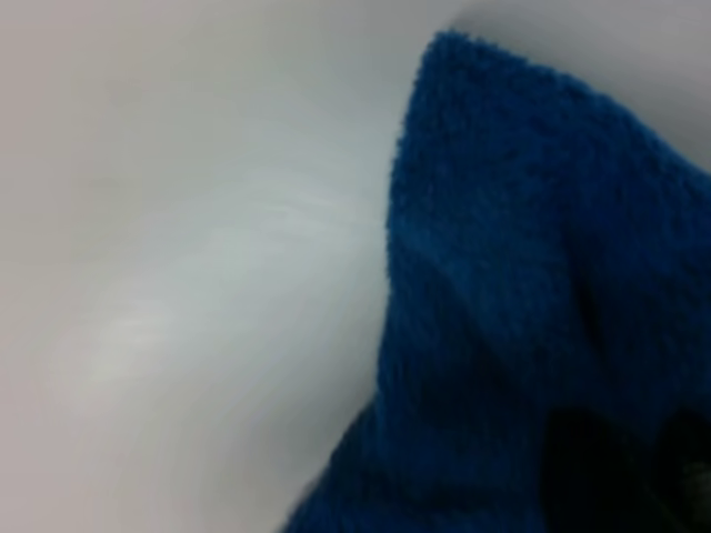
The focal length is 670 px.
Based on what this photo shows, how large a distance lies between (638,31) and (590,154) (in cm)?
2.4

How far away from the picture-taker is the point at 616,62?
0.413 ft

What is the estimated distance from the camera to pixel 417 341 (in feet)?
0.462

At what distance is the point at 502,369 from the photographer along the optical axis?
0.140 metres

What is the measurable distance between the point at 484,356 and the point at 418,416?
1.9cm

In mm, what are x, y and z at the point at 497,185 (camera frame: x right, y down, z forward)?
(31, -18, 140)

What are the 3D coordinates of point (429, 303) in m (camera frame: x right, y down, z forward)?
(0.017, 0.007, 0.140)

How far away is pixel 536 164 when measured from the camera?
14.0cm

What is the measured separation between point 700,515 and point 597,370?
0.035 metres

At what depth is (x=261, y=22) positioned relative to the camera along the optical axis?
4.88 inches

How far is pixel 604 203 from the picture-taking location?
13.8cm

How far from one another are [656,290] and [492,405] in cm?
4.0

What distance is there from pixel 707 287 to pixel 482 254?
0.139 feet

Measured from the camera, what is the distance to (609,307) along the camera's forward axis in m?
0.139

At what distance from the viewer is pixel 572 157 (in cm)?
13.9

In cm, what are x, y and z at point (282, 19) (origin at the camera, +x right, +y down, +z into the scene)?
(-1.2, -4.6, 12.4)

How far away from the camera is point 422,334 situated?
0.461 ft
